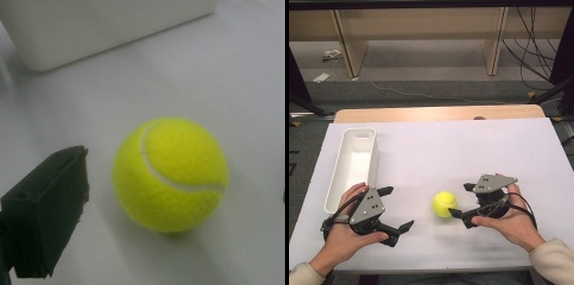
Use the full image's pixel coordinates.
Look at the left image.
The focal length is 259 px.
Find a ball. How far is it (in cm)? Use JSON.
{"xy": [170, 173], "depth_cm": 12.3}
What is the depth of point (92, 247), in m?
0.17
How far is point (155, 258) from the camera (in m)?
0.16
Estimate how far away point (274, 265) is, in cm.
15.5
